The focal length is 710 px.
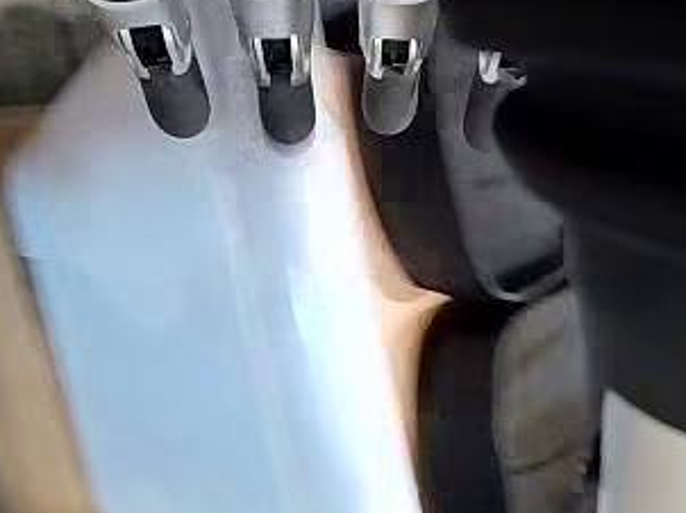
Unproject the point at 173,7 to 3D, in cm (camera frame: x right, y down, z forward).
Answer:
(-3.1, -4.5, 13.1)

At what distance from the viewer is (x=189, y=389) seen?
264 millimetres

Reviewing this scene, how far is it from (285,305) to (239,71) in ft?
0.188

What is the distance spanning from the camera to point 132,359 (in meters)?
0.307

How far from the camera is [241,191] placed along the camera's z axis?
179mm

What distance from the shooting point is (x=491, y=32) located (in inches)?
2.53

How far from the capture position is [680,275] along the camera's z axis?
0.058m

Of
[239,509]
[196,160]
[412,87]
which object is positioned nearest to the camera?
[412,87]

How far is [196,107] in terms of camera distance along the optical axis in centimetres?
15.7

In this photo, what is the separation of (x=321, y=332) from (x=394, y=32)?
6.9 centimetres

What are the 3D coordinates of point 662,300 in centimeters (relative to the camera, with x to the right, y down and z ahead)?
(2.7, 0.4, 6.1)

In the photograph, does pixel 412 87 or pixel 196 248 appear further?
pixel 196 248

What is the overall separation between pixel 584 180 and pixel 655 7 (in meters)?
0.015

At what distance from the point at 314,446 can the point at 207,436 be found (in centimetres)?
9.8

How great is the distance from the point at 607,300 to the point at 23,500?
513mm

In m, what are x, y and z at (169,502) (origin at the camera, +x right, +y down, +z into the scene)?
(-0.077, 0.109, 0.308)

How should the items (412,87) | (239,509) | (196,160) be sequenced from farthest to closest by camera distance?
(239,509), (196,160), (412,87)

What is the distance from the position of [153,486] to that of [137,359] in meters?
0.061

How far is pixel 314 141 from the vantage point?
0.543 ft

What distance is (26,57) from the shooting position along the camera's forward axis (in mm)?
560

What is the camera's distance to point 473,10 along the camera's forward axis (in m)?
0.065
